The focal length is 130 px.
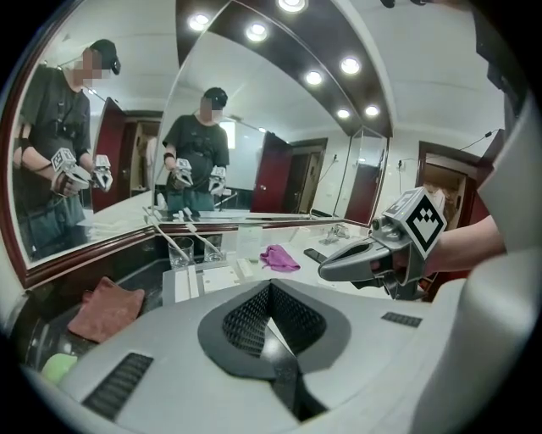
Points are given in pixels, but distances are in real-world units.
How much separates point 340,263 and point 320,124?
210.4 centimetres

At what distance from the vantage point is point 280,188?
226.6cm

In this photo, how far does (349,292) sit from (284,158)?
2141mm

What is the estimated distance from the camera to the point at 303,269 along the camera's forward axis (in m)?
0.504

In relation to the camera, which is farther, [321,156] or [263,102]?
[321,156]

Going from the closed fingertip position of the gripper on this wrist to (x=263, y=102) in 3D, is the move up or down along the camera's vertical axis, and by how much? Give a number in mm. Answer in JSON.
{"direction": "up", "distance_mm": 1508}

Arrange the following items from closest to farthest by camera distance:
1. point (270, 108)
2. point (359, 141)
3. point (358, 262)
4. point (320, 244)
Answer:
point (358, 262)
point (320, 244)
point (359, 141)
point (270, 108)

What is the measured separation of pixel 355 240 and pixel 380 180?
75.7 cm

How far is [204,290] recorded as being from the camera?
0.774ft

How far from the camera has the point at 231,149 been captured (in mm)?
2054

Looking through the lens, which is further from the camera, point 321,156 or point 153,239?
point 321,156

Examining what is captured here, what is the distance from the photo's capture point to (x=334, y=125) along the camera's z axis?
1.463 meters

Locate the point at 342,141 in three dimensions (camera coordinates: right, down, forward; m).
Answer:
(1.010, -0.982, 1.419)

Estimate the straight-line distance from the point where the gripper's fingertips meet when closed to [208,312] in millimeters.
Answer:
68

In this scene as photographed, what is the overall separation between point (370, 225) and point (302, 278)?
1.310 m

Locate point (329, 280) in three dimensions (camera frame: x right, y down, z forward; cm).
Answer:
(8.8, 9.3, 15.8)

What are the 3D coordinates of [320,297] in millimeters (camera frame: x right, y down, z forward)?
(32, 49, 64)

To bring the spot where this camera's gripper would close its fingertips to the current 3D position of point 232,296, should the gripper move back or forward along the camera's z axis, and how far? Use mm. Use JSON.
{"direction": "back", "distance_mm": 37}

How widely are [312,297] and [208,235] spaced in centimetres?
43.3

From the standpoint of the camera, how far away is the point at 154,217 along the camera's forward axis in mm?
298

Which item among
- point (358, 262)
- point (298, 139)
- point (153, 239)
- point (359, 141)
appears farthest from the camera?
point (298, 139)

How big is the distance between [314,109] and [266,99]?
0.615m

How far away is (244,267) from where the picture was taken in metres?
0.359

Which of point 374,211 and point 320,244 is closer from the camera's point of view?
point 320,244

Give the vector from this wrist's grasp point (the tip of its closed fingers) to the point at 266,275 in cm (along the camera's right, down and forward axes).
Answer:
(-1.0, 16.1, 31.7)

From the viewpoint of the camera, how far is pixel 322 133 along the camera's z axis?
1.647m

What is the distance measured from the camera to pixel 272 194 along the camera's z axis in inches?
85.41
